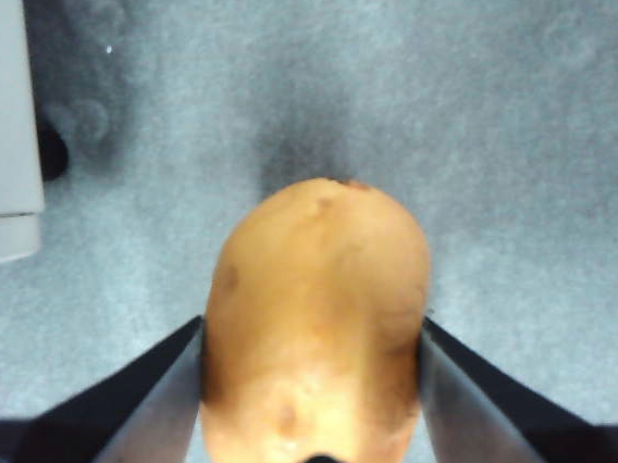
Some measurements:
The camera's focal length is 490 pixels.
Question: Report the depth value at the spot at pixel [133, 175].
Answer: That's 7.1 in.

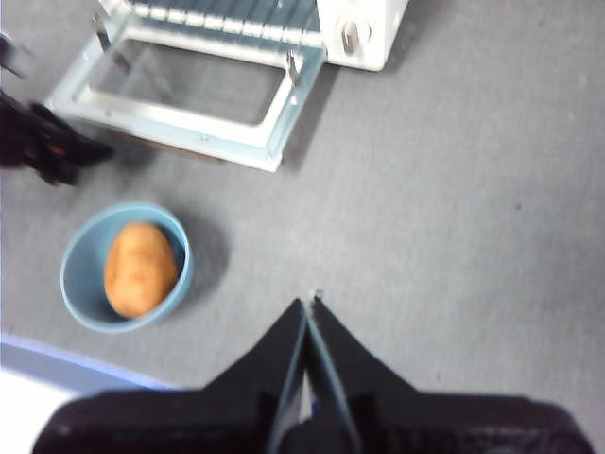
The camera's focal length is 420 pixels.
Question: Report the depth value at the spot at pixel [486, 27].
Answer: That's 20.5 in.

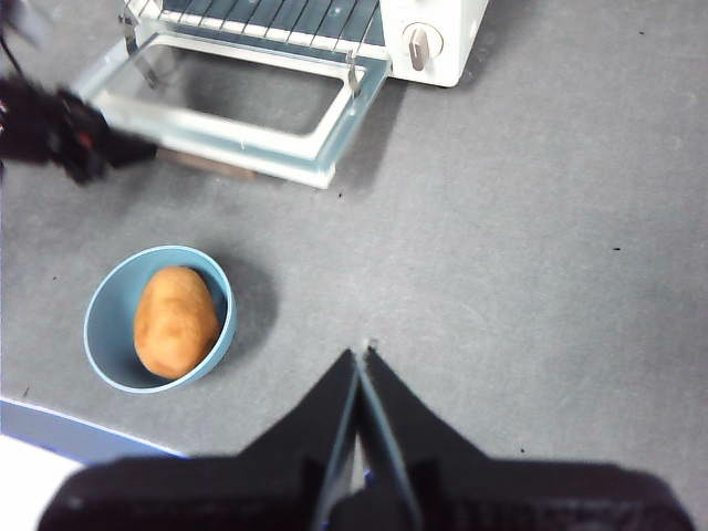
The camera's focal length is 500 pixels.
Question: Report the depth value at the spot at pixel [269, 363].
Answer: That's 16.9 in.

